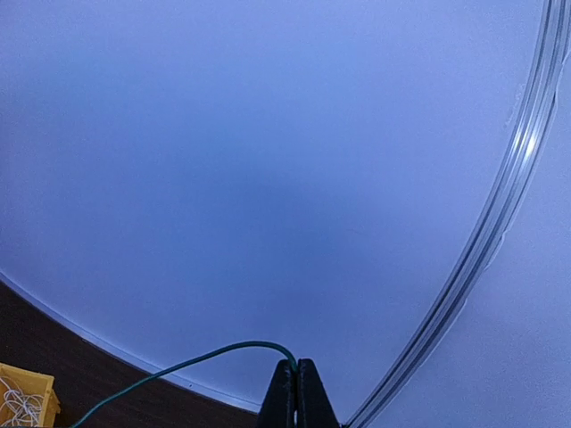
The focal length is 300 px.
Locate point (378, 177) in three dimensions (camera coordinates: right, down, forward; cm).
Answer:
(11.4, -4.4, 37.6)

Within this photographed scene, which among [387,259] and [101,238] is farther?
[101,238]

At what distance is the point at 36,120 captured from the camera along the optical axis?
0.414m

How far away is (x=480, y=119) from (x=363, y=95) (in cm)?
16.1

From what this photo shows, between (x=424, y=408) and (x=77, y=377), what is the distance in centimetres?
64.3

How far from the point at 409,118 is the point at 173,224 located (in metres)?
0.366

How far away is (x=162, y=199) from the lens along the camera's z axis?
42.7cm

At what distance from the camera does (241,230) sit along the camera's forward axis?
426 millimetres

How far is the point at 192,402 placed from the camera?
50.5 cm

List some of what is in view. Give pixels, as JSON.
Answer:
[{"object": "green cable", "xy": [178, 366]}]

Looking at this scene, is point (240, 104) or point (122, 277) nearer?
point (240, 104)

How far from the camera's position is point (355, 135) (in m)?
0.363

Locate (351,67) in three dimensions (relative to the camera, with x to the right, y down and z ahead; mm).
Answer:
(74, -176, 336)

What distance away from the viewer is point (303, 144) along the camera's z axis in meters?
0.376

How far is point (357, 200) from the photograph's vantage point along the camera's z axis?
0.390 m

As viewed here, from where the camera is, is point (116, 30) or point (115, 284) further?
point (115, 284)

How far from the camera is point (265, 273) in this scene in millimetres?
444

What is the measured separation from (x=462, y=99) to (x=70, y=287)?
0.792m
